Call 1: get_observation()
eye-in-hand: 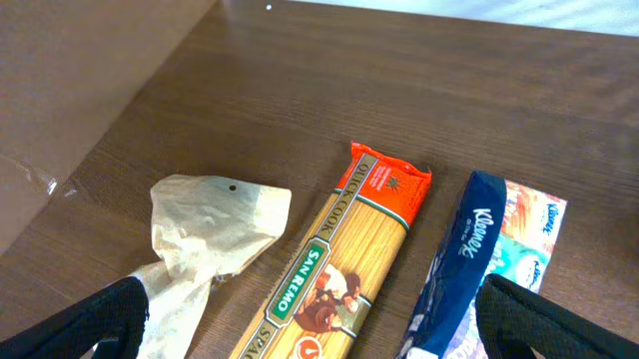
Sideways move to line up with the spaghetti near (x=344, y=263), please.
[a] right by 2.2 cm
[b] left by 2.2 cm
a
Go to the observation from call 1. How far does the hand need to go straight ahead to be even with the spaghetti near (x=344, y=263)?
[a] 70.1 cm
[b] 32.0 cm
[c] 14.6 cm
c
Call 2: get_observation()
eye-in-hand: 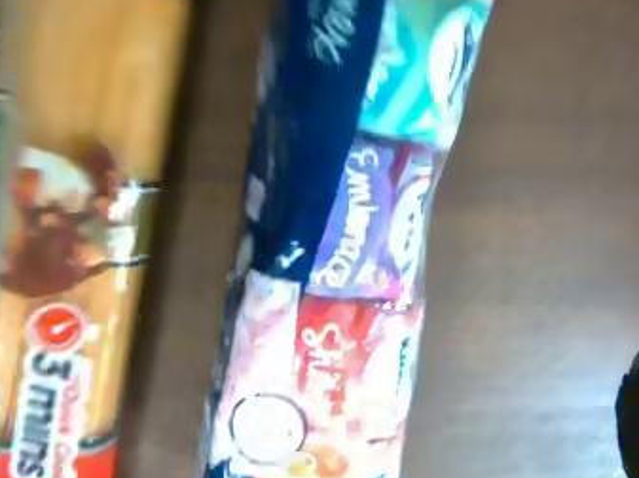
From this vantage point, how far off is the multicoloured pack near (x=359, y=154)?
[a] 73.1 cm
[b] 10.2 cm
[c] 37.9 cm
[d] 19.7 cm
d
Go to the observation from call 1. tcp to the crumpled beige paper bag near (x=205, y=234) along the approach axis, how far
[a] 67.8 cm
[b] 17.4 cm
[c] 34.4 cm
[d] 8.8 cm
b
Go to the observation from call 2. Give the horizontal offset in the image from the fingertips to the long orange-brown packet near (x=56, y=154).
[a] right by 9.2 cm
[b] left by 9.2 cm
b
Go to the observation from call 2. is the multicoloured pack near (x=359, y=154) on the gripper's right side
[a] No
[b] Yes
b
